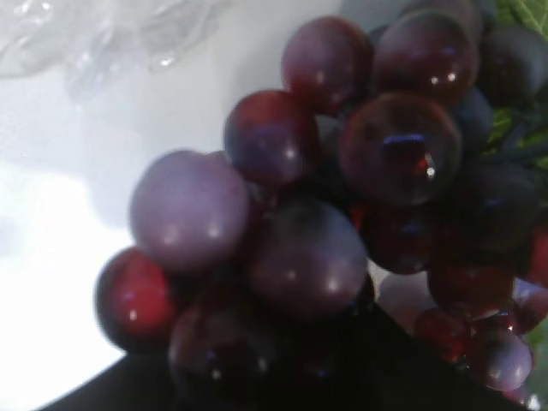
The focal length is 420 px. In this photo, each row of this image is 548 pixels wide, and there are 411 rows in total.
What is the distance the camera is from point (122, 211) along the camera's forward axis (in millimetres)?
128

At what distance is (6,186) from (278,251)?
9.0 centimetres

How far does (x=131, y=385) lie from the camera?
6.6 centimetres

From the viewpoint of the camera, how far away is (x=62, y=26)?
0.348 feet

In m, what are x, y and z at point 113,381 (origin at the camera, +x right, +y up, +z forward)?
(-0.026, -0.030, 0.067)

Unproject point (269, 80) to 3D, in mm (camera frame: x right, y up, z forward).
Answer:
(-2, 30, 117)

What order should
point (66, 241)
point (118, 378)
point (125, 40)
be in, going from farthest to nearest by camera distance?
1. point (66, 241)
2. point (125, 40)
3. point (118, 378)

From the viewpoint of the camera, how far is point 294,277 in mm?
75

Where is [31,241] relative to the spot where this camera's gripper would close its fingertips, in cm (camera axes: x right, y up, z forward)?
(-7.3, 1.0, 0.7)

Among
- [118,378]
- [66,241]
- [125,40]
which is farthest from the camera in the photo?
[66,241]

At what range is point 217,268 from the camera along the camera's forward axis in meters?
0.078

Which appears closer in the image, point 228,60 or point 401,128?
point 401,128

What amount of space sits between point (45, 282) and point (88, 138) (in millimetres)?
51

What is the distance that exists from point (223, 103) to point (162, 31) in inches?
0.94

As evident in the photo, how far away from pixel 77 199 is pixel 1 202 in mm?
21

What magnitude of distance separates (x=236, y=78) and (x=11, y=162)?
2.64 inches

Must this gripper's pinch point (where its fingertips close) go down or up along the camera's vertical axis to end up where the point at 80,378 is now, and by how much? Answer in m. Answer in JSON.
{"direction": "down", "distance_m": 0.043}

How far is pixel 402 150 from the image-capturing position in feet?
0.262

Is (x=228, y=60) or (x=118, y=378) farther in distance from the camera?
(x=228, y=60)

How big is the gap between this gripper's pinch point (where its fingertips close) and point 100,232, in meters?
0.055

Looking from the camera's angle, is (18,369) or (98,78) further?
(18,369)

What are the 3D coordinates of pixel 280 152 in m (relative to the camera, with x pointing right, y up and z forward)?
(0.001, 0.007, 0.085)

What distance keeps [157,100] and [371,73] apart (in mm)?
58

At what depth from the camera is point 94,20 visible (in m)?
0.106

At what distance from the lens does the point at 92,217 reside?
12.7 cm

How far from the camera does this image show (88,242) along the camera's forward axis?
5.14 inches

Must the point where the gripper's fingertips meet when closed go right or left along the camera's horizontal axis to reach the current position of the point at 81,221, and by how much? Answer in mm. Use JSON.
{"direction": "left", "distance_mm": 57}
